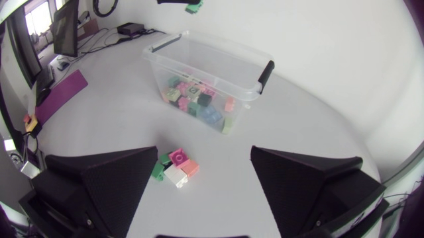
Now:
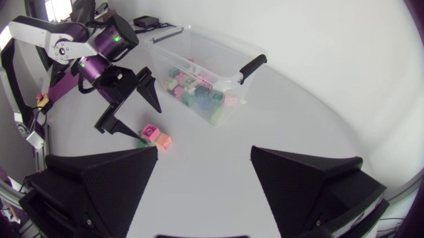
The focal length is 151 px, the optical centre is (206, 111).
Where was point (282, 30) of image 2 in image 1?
[276, 32]
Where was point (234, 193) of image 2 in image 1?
[257, 198]
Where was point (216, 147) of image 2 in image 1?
[231, 156]
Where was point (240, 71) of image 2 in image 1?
[259, 80]
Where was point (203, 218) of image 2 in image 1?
[232, 228]
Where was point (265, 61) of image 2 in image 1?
[273, 67]
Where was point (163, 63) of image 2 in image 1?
[167, 73]
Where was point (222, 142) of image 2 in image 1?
[235, 150]
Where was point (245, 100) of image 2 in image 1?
[249, 105]
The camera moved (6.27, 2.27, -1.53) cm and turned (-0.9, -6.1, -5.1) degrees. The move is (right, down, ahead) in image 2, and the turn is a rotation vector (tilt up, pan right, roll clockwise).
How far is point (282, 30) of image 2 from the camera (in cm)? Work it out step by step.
Same point in image 1: (276, 32)
Lens distortion: too large to triangulate
Depth ~ 47.0 cm
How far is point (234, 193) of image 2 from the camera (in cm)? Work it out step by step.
Same point in image 1: (257, 198)
Lens distortion: too large to triangulate
Depth ~ 28.4 cm
